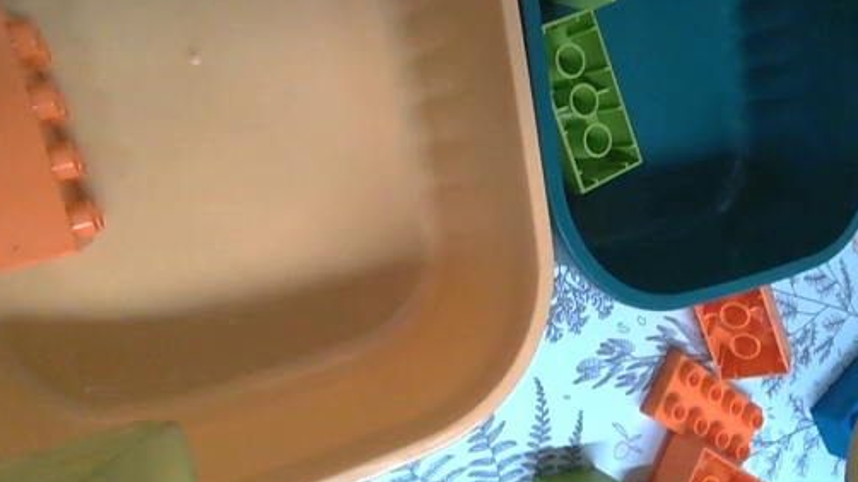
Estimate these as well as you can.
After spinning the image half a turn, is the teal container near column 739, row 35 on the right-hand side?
no

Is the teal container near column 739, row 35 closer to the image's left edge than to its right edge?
no

